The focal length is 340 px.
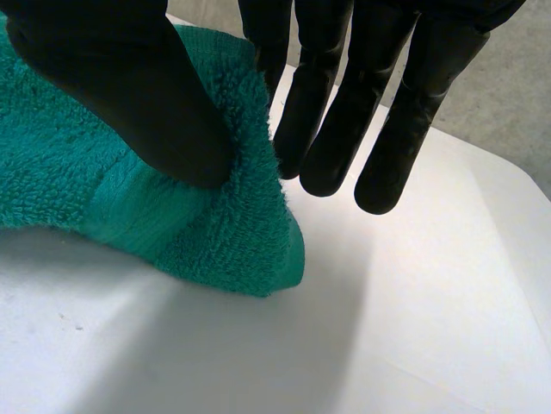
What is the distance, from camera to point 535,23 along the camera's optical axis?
496 millimetres

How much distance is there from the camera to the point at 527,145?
571mm

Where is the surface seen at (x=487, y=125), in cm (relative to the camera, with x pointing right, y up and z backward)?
(36.9, 13.5, -57.6)

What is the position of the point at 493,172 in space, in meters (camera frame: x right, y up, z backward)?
(0.331, 0.048, -0.504)

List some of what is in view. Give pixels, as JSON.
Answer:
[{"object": "towel", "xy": [199, 234]}]

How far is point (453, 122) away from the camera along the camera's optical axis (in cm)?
59.0

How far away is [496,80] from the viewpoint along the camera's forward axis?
542 mm

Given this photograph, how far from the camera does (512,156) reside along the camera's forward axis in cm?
58.5

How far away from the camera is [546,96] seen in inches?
20.91

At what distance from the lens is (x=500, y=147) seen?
23.03 inches

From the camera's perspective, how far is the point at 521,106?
1.798ft
